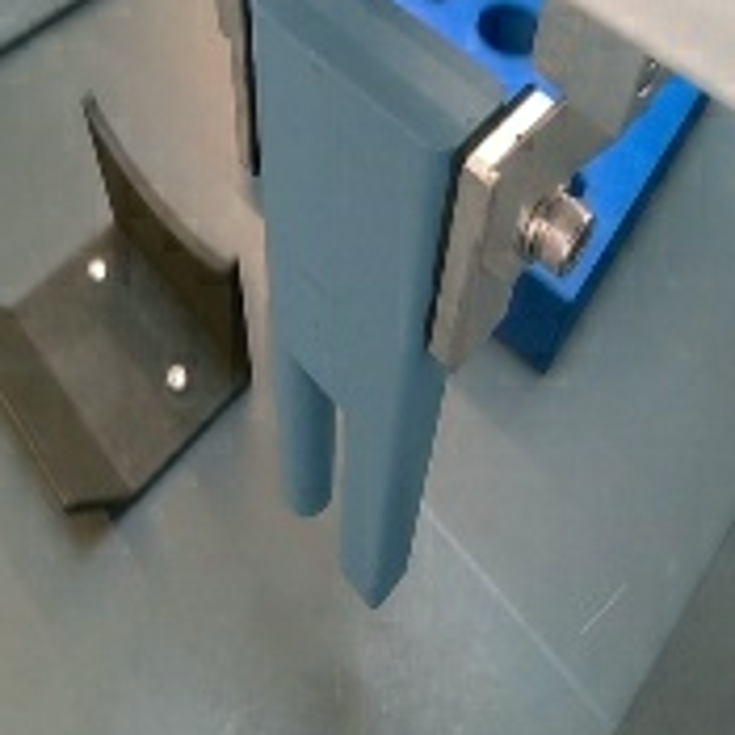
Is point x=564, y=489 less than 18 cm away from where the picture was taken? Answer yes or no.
No
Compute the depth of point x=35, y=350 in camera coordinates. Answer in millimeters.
It's about 341 mm away.
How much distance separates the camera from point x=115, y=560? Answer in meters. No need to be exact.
I'd estimate 0.30 m.
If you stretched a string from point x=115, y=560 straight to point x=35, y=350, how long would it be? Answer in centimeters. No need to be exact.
About 10 cm apart.
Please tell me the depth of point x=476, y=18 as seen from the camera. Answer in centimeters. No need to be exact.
Point x=476, y=18 sits about 41 cm away.
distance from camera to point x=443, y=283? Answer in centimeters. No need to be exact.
Around 12 cm.
